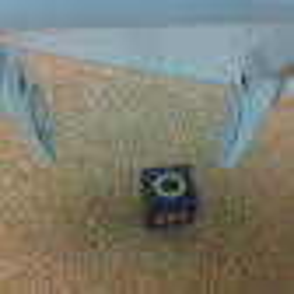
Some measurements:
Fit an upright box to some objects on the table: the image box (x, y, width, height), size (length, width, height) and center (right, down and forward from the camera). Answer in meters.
- dark purple letter cube: [144, 164, 56, 64]; [0.037, 0.036, 0.035]; [0.015, 0.038, 0.272] m

